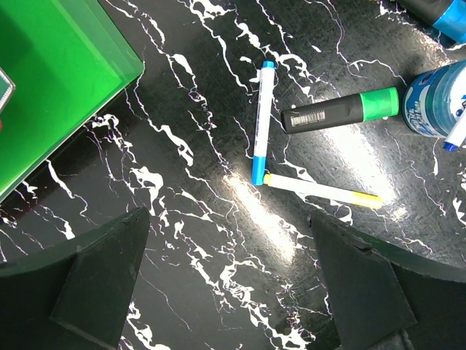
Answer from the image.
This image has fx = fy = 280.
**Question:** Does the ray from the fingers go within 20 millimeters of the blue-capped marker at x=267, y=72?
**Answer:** no

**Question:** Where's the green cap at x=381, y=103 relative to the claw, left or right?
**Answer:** right

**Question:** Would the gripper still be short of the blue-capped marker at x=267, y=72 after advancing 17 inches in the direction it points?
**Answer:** no

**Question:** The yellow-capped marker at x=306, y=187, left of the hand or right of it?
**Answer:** right

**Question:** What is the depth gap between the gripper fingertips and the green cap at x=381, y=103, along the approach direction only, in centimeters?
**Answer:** 14.1 centimeters

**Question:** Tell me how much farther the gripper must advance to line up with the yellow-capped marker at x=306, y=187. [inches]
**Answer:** 4.1 inches

